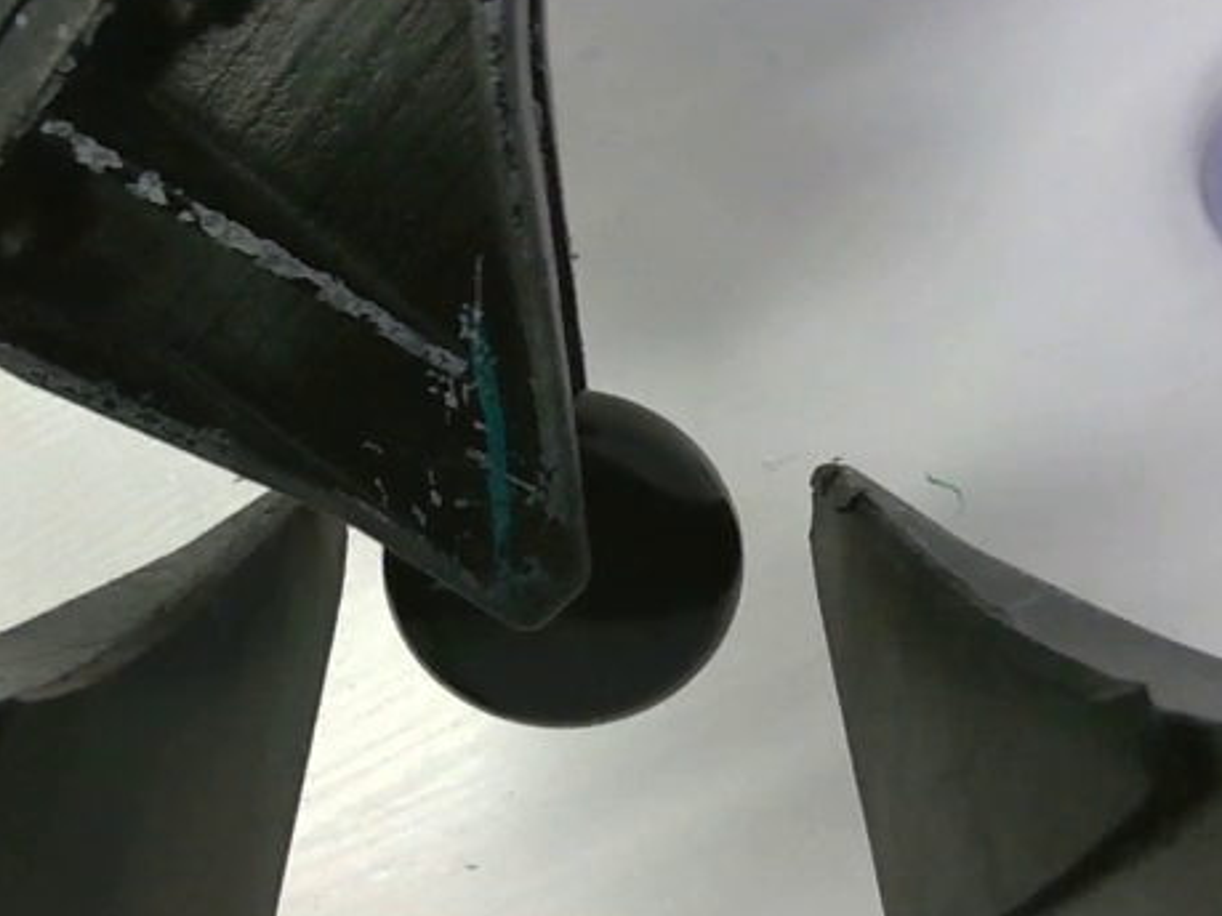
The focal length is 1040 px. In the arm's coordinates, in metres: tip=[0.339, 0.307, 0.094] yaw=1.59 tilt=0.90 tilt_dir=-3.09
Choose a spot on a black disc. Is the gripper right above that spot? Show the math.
Black disc: pixel (653, 611)
Where the gripper would land: (578, 485)
Error right in the image ≈ 0.010 m
Error up in the image ≈ -0.015 m
Image right, in the arm's axes = (cos(yaw), sin(yaw)) = (cos(1.59), sin(1.59)) = (-0.019, 1.000)
Image up, in the arm's axes = (-sin(yaw), cos(yaw)) = (-1.000, -0.019)
Move = error right × image right + error up × image up = 0.010 × (-0.019, 1.000) + (-0.015) × (-1.000, -0.019) = (0.015, 0.010) m
Target = tip + move = (0.339, 0.307) + (0.015, 0.010) = (0.354, 0.317) m
Length of the move = √(0.015² + 0.010²) = 0.018 m
Lined up (within 0.02 m)? 0.018 < 0.02, so yes
